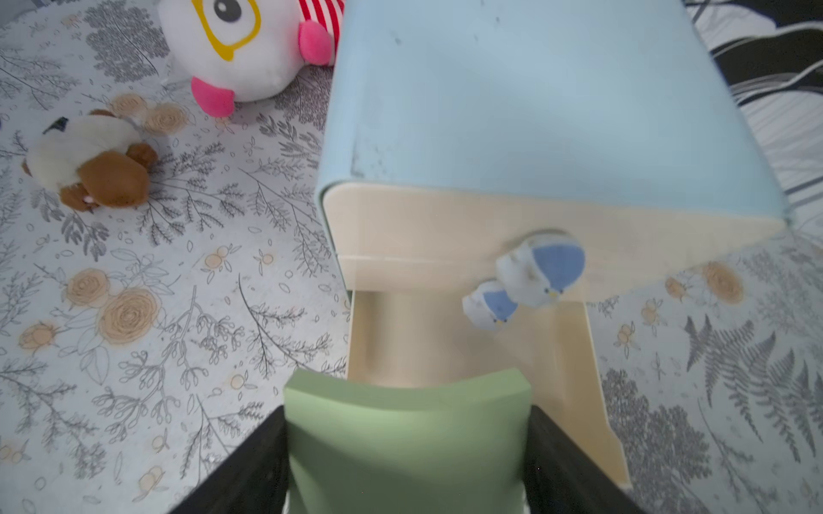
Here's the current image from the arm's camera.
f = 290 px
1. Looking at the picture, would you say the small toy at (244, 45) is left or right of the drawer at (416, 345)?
Left.
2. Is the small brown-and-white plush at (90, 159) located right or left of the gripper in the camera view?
Left.
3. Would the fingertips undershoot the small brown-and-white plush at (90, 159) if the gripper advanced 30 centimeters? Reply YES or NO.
NO.
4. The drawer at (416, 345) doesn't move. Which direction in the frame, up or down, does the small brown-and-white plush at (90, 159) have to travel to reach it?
Down.
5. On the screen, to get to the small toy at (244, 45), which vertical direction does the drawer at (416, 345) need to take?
Up.
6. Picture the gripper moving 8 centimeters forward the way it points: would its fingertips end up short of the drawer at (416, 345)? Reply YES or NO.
YES.
